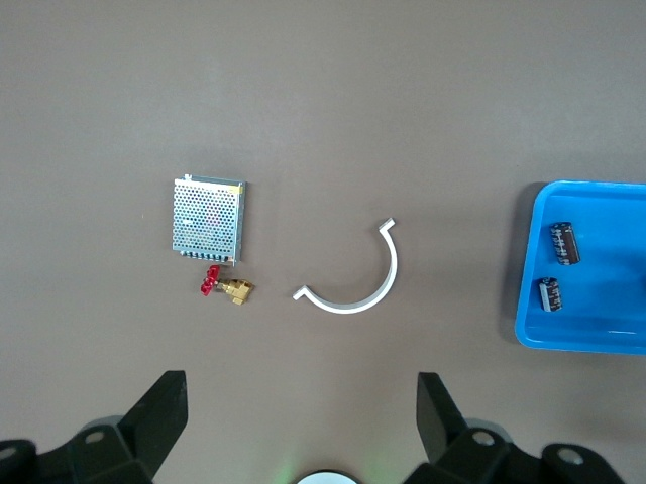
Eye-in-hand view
Say the depth of the point at [547, 34]. No need to be exact. Tell me briefly. Answer: 0.55 m, roughly.
Say the depth of the tray at [595, 324]. No need to be exact. Tell me briefly. Answer: 0.63 m, roughly.
Say the depth of the point at [520, 386]. No need to be exact. Tell me briefly. Answer: 0.66 m, roughly.
Say the depth of the point at [521, 258]. No need to be exact. Tell me briefly. Answer: 0.62 m, roughly.
Say the depth of the point at [449, 444]. No need to be exact. Tell me briefly. Answer: 0.11 m, roughly.
Say the depth of the point at [619, 58]. No need to be exact. Tell me briefly. Answer: 0.55 m, roughly.
Please give distance of the point at [32, 392] from the tray at [595, 324]. No need to be exact. Tell me briefly. Answer: roughly 0.99 m
From this vantage point, how far off is the point at [32, 392]? No need to be exact. Tell me briefly. Answer: About 0.71 m.
